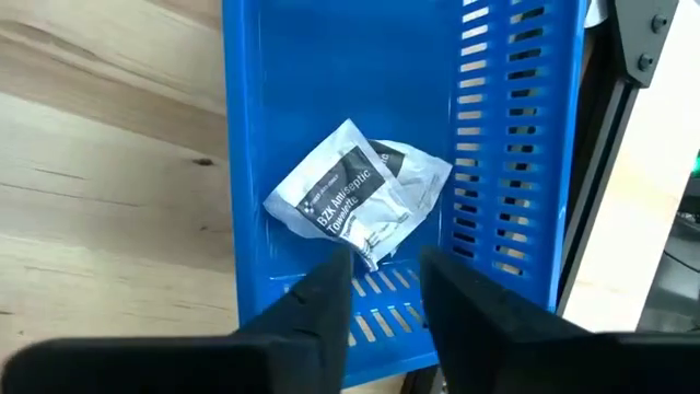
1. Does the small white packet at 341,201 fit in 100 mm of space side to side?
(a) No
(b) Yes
b
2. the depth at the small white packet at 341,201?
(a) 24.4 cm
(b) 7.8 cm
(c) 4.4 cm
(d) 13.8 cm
d
